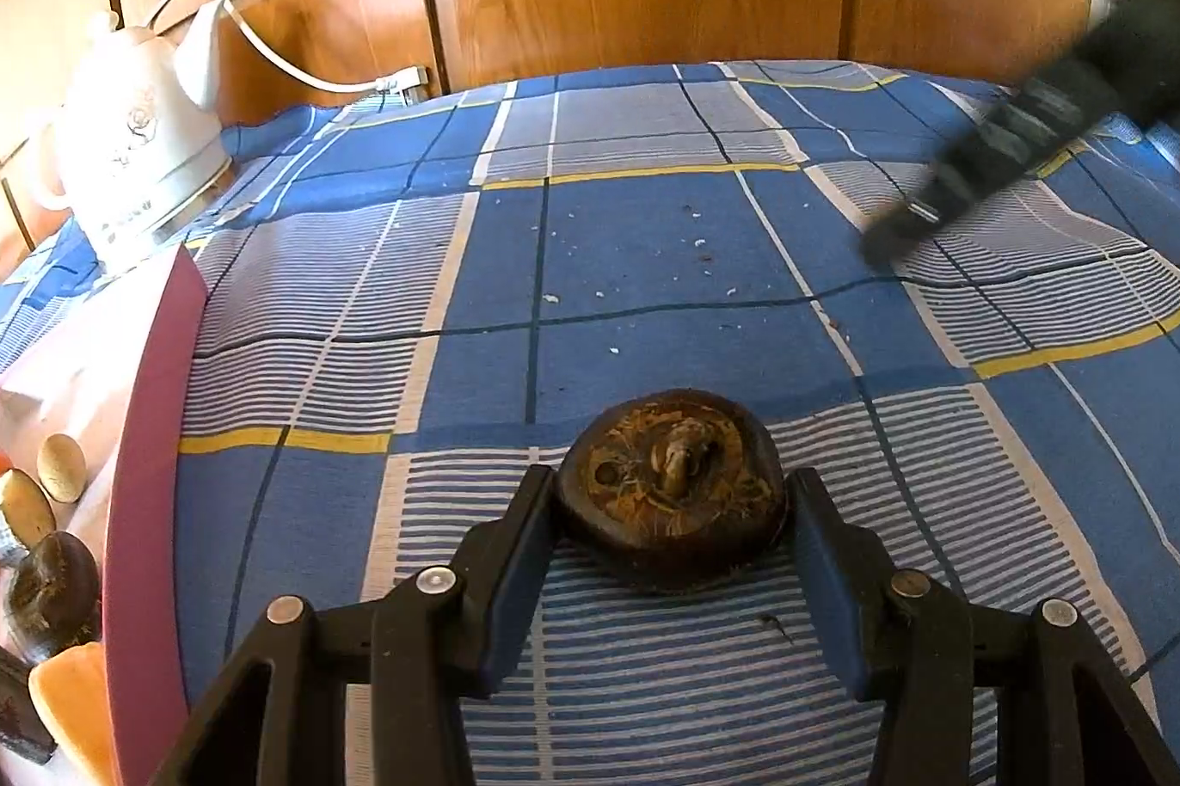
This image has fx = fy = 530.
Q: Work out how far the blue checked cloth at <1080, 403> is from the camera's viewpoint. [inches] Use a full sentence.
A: Relative to the camera, the blue checked cloth at <1080, 403> sits at a depth of 5.4 in.
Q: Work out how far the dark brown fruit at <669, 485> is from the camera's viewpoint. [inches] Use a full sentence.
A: Relative to the camera, the dark brown fruit at <669, 485> sits at a depth of 3.9 in.
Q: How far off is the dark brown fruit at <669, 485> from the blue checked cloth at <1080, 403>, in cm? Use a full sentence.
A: The Euclidean distance from the blue checked cloth at <1080, 403> to the dark brown fruit at <669, 485> measures 14.4 cm.
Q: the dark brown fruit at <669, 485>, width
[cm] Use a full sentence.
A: Measured across, the dark brown fruit at <669, 485> comes to 4.5 cm.
